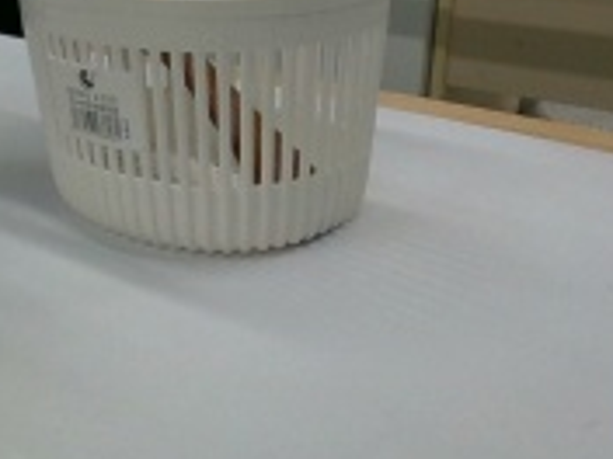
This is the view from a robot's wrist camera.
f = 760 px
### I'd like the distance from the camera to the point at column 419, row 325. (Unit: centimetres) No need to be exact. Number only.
26

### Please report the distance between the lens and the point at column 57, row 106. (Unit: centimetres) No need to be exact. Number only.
30

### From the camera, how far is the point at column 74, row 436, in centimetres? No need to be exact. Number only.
21

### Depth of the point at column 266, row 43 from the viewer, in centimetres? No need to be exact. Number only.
26

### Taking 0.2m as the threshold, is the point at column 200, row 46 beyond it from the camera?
Yes.

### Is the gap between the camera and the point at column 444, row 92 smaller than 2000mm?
Yes.

